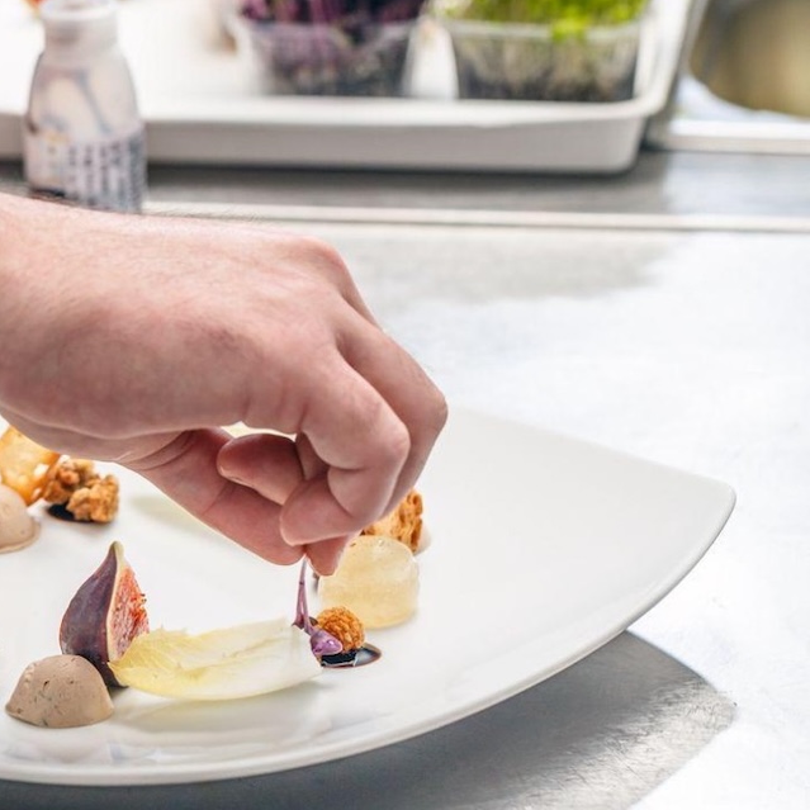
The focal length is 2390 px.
**Question:** Could you estimate how far the clear plastic container seen at (544, 61) is from the camera (m)? Tell me briefly.
**Answer:** Roughly 1.206 metres from the viewpoint.

**Question:** how far is it the point at (468, 379) to the clear plastic container seen at (544, 61)
Give it in m. Tell me briefly.
**Answer:** Close to 0.256 metres.

**Question:** Estimate the real-world distance between the point at (596, 406) and the point at (202, 388). Give it in m. Tell me briefly.
**Answer:** roughly 0.312 metres

**Question:** How far from the camera would you say the point at (596, 406) is (m)? Tell me briefly.
**Answer:** Looks like 0.994 metres.

**Question:** Is it the case that the point at (468, 379) is closer to the camera than the point at (202, 388)? Write 1 for yes and 0 for no.
**Answer:** 0

**Question:** Is the point at (98, 620) more than 0.45 metres from where the picture was taken? Write 1 for yes and 0 for no.
**Answer:** 1

